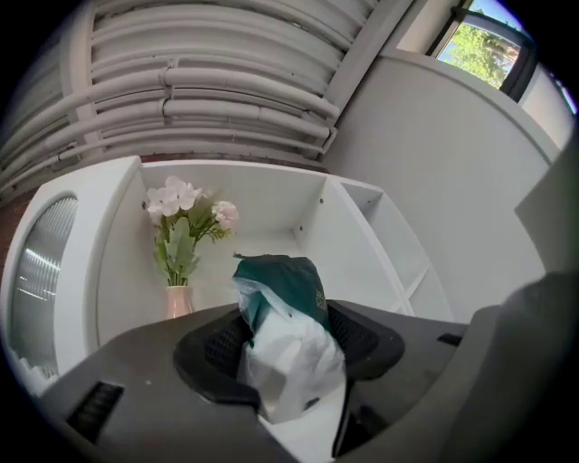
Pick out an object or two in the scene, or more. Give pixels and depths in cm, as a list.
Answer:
- pack (282, 311): 7.1 cm

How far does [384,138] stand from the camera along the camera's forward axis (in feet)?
2.193

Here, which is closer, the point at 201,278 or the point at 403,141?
the point at 201,278

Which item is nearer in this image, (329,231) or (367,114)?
(329,231)

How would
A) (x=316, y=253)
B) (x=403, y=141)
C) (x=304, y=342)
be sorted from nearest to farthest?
(x=304, y=342) → (x=316, y=253) → (x=403, y=141)

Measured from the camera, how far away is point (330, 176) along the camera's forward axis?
330mm

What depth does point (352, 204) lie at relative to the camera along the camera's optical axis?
0.287 m

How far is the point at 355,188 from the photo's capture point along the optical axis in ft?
1.240

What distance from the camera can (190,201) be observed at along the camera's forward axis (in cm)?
15.7

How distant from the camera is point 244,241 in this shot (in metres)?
0.403

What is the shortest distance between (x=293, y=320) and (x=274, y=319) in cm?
1.1

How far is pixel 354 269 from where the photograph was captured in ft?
0.899

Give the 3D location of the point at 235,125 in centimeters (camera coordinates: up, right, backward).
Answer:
(59.2, -30.2, -62.1)

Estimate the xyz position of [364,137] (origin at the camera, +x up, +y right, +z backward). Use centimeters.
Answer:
(65.8, 52.5, -78.4)

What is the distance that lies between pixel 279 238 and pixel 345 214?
237 millimetres

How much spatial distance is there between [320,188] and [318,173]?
0.140ft

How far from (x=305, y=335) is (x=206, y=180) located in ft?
0.899

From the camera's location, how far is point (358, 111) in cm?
76.0
